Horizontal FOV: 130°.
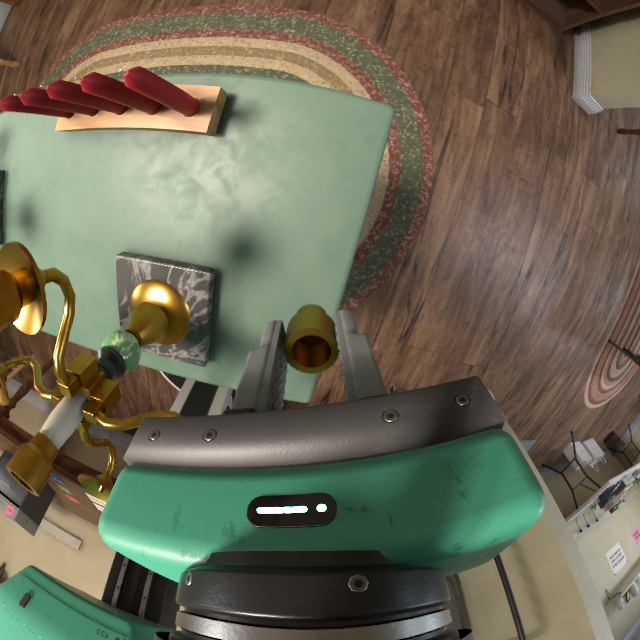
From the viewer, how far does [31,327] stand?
100mm

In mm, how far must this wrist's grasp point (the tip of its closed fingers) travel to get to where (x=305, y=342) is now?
10

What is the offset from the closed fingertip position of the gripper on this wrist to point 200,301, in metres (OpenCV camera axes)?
(-0.129, -0.027, 0.132)

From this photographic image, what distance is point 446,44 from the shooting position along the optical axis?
2.214 ft

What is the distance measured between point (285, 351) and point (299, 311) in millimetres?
35

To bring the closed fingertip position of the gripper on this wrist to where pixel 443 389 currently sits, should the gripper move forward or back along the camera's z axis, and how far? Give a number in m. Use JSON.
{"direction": "back", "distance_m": 0.091}

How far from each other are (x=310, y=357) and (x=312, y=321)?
0.025 meters

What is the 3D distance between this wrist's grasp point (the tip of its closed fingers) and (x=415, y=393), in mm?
97

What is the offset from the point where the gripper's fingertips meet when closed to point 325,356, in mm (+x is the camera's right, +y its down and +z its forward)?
(8, 14, -9)

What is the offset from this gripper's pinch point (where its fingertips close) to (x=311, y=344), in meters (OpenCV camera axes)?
(0.000, 0.009, 0.006)

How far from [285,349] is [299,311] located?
3.5 cm

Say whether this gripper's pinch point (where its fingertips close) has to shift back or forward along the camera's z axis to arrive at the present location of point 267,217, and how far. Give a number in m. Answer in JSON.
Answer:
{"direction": "forward", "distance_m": 0.114}

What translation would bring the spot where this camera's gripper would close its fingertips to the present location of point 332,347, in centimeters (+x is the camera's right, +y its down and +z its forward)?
(1.2, 0.8, -1.9)

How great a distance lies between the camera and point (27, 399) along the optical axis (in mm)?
1368

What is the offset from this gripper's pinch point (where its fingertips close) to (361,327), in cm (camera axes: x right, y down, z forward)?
(19.1, 2.8, 108.8)

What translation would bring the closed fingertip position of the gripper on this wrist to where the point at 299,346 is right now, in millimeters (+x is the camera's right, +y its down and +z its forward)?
(-7, 10, 1)

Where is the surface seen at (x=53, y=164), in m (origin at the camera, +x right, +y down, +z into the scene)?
(-0.365, -0.213, 0.217)

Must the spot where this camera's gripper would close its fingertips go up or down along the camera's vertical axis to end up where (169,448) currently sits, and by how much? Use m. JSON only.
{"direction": "down", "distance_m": 0.031}

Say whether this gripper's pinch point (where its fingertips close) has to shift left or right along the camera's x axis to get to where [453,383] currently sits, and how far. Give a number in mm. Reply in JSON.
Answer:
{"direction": "right", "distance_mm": 44}

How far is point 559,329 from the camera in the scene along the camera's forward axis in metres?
1.305
